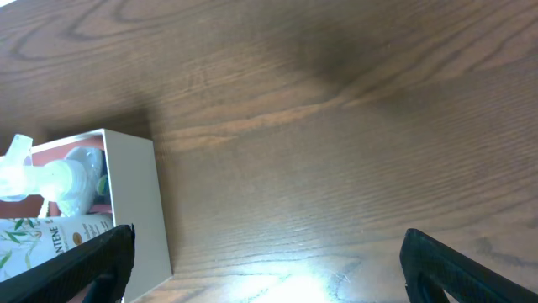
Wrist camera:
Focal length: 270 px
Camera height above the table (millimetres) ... 341
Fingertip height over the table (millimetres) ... 245
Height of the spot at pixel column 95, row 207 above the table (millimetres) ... 90
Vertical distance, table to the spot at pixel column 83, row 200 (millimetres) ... 107
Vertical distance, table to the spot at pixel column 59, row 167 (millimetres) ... 130
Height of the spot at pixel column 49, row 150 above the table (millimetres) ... 87
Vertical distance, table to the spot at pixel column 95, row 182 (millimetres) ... 98
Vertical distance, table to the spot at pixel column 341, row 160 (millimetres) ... 0
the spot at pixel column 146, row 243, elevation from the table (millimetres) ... 57
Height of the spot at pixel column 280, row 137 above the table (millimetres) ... 0
